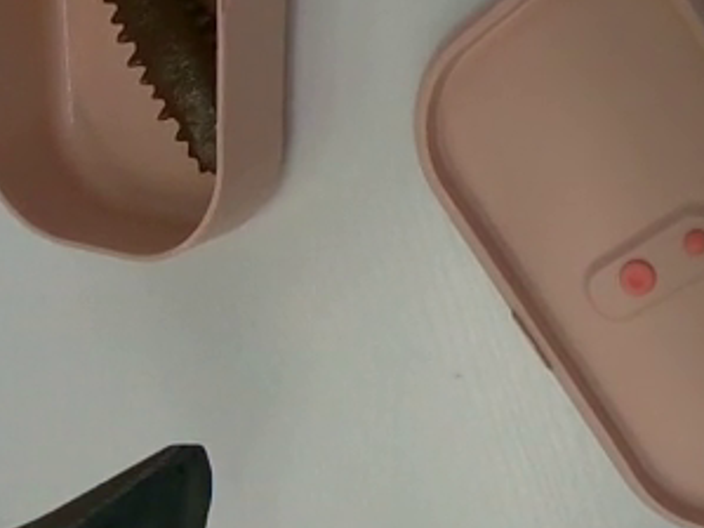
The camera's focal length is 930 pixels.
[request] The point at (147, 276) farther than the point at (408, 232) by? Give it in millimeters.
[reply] 58
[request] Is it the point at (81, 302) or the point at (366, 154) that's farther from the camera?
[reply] point at (81, 302)
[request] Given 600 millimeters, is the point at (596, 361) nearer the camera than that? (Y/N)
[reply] Y
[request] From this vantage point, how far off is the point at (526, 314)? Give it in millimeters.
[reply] 295
